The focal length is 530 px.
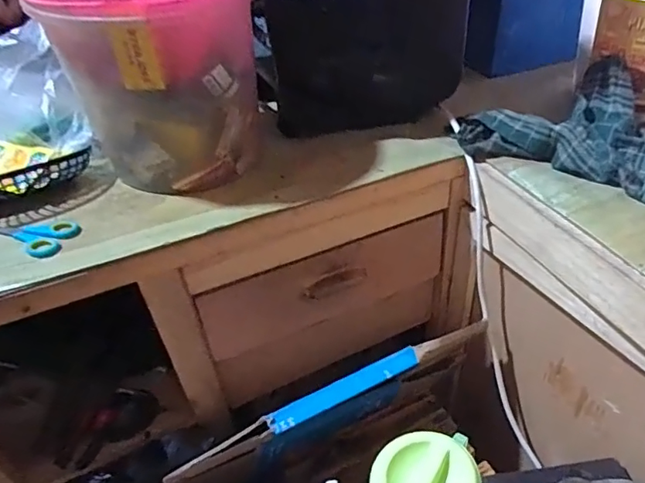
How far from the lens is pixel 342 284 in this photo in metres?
0.842

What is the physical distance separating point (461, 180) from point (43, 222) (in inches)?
23.24

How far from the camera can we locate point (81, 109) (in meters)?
0.802

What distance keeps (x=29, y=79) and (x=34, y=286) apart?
1.024ft

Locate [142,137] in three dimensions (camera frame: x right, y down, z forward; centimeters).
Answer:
(-22.1, -12.8, 73.6)

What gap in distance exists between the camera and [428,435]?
1.784ft

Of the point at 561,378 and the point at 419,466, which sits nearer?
the point at 419,466

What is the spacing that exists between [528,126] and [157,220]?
543mm

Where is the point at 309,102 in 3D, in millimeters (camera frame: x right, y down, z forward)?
(-14, -215, 875)

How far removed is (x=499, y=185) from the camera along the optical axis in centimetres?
76.1

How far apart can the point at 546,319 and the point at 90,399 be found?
74.7 cm

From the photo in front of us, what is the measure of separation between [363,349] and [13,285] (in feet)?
1.903

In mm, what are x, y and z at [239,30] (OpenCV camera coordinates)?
(-97, -260, 719)

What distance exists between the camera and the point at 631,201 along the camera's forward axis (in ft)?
2.229

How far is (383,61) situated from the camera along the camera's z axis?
0.860m

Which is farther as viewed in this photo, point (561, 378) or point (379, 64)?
point (379, 64)

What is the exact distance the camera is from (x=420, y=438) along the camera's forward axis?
541 millimetres

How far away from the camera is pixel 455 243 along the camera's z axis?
3.016ft

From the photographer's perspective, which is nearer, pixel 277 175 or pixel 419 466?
pixel 419 466

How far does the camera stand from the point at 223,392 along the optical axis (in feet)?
2.859

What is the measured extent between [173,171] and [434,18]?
0.449 metres

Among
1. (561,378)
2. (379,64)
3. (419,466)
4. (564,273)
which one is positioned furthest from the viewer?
(379,64)

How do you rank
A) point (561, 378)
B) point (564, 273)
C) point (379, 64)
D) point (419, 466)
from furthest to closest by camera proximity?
1. point (379, 64)
2. point (561, 378)
3. point (564, 273)
4. point (419, 466)
